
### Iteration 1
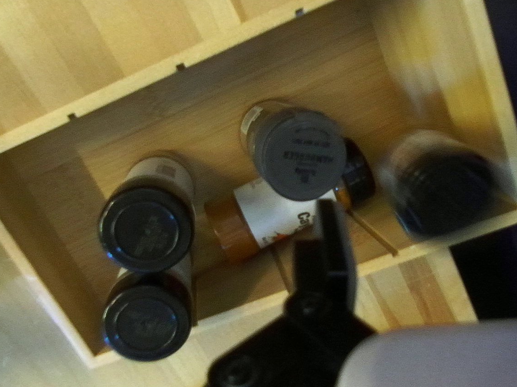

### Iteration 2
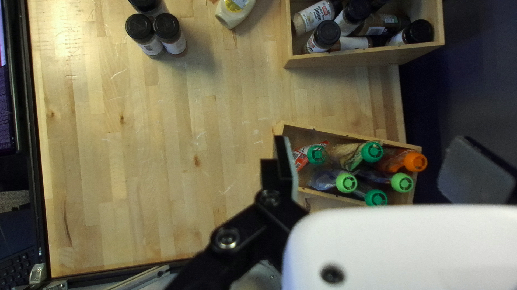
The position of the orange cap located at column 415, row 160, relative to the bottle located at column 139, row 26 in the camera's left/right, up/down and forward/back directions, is 45.2 cm right, 22.6 cm down and 2.9 cm back.
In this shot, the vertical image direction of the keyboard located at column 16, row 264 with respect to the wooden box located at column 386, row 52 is down.
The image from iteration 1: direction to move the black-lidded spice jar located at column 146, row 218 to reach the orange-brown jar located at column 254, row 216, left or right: right
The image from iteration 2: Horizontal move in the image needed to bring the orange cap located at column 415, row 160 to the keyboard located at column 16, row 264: left.
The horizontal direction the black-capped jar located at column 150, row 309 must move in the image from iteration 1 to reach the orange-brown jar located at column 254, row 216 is right.
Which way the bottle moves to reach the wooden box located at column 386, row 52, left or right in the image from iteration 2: right.
